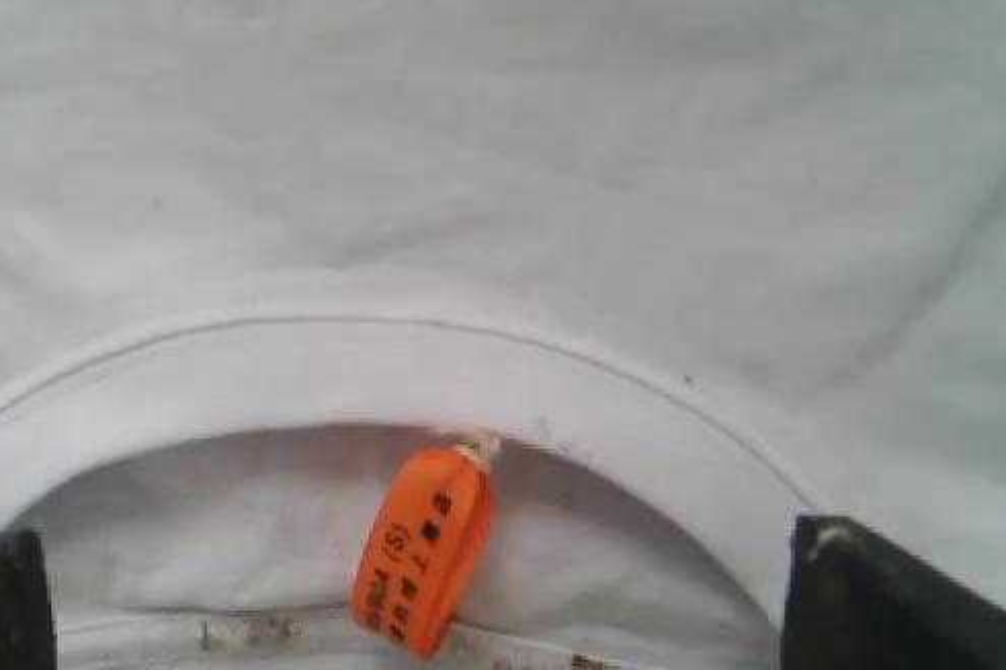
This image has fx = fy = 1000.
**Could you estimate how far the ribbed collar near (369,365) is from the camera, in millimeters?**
Looks like 165 mm.

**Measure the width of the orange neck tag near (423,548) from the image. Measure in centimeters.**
Close to 1.7 cm.

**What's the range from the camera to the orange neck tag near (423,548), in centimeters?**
Maybe 15.3 cm.

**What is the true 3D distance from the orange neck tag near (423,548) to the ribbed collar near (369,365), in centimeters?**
Around 3.1 cm, point to point.

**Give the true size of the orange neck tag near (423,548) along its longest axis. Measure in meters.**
I make the orange neck tag near (423,548) about 0.034 m.

